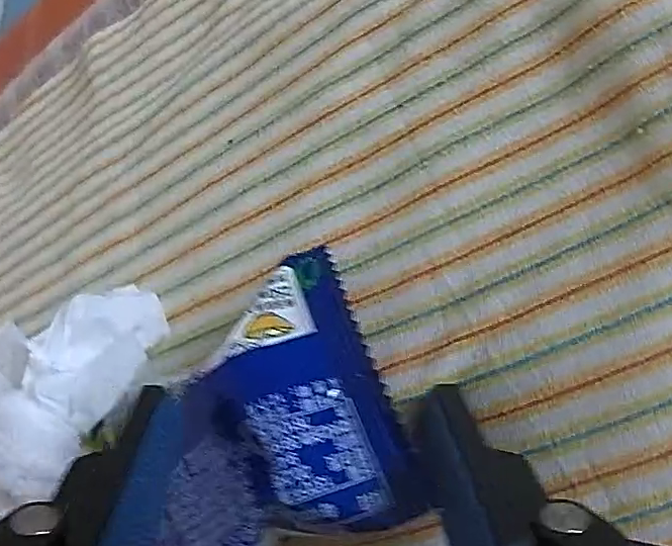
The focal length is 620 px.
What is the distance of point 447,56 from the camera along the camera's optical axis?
5.92 inches

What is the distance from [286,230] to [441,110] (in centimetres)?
5.0

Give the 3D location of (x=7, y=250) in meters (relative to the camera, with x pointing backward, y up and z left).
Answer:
(-0.240, 0.008, 0.140)

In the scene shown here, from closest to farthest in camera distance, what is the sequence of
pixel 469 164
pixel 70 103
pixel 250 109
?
pixel 469 164
pixel 250 109
pixel 70 103

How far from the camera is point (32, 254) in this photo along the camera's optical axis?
22.8 cm

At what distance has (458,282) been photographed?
0.132 meters

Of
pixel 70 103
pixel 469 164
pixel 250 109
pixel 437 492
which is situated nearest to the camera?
pixel 437 492

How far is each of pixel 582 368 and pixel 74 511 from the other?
0.303ft

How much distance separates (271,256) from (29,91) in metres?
0.199

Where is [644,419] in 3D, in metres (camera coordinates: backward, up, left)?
(-0.104, -0.028, -0.058)

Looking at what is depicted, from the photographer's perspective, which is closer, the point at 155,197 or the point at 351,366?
the point at 351,366

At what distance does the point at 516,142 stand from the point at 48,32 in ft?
1.024

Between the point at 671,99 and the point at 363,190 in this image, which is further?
the point at 363,190

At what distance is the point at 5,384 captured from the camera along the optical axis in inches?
6.24

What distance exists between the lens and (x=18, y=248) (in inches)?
9.26

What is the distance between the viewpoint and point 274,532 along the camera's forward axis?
12.5 cm

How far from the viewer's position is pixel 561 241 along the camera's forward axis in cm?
12.2

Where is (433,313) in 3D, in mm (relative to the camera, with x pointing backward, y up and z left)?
(-133, -9, -21)

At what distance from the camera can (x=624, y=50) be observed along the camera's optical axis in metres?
0.124

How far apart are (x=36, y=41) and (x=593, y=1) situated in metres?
0.329

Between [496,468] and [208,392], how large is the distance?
0.199ft

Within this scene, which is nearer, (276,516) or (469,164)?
(276,516)

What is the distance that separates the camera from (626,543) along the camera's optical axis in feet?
0.234
